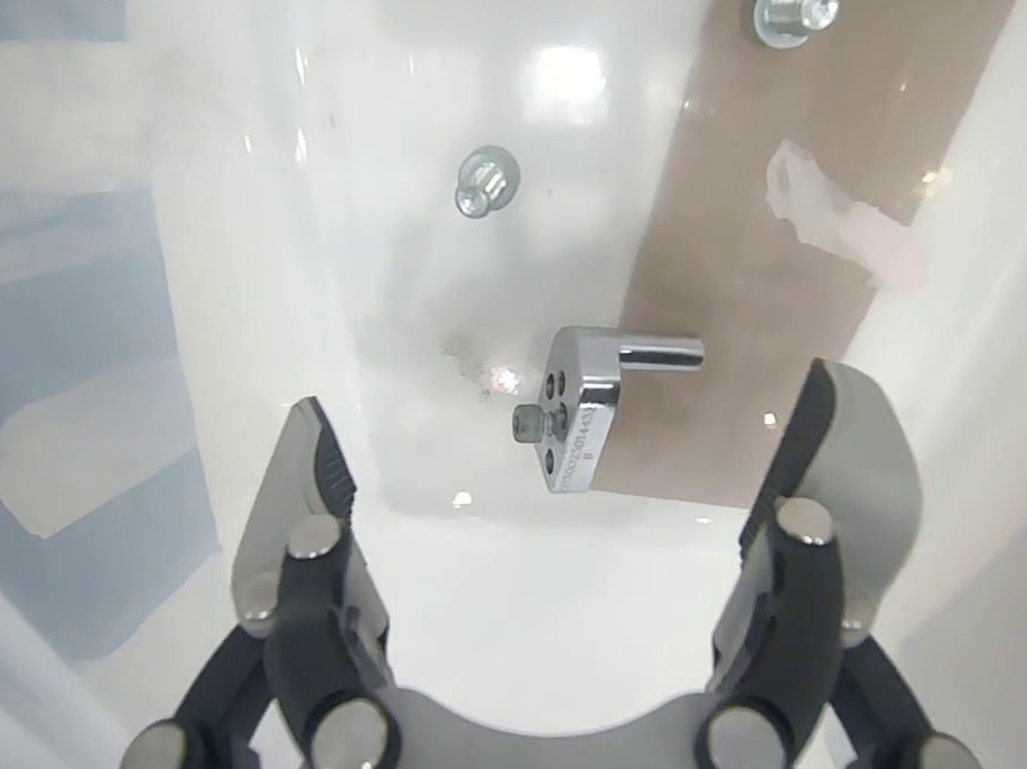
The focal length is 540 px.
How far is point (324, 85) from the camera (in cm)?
10.9
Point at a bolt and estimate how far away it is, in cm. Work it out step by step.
Position in the image: (485, 185)
Endpoints: (457, 178), (517, 188)
Size in pixels = √((517 - 457)² + (188 - 178)²) = 61 px
Actual size ≈ 1.3 cm
Depth = focal length × actual size / size in pixels = 540 × 1.3 / 61 = 11.5 cm
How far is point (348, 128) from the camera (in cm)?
11.4
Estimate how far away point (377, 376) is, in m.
0.15
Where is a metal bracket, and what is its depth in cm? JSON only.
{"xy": [591, 373], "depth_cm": 12.6}
